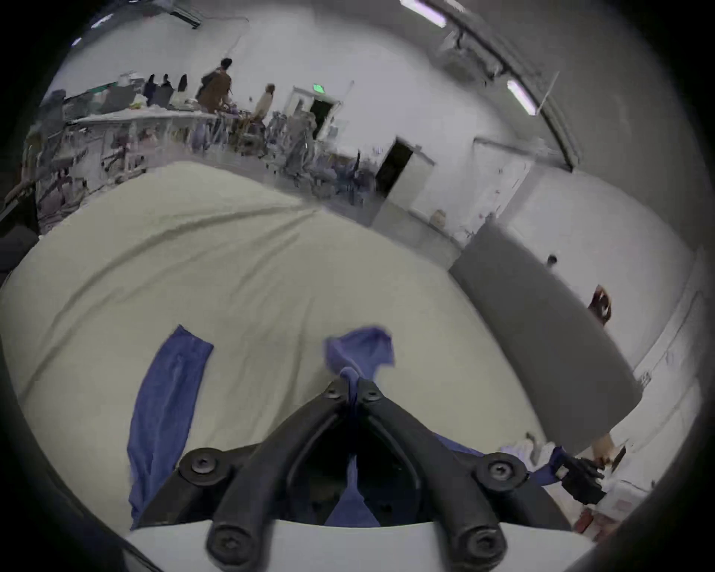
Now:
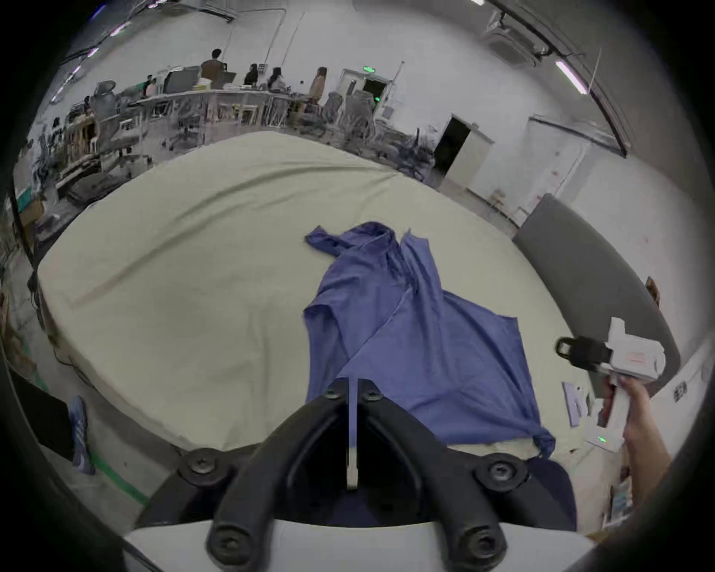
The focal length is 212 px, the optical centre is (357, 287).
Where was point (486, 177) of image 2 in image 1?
[428, 197]
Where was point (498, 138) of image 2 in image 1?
[440, 160]
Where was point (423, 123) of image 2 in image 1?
[366, 145]
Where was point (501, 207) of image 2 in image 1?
[442, 227]
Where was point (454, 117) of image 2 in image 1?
[398, 139]
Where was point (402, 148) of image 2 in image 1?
[342, 171]
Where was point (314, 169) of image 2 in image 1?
[209, 220]
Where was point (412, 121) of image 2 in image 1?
[355, 143]
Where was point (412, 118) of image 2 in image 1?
[355, 140]
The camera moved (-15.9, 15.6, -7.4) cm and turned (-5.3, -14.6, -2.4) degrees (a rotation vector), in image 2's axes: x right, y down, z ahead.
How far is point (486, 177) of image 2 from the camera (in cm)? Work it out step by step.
Match in image 1: (428, 197)
Lens distortion: too large to triangulate
Depth by eye ≈ 567.5 cm
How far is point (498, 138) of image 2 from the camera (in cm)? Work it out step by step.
Match in image 1: (440, 160)
Lens distortion: too large to triangulate
Depth by eye ≈ 468.6 cm
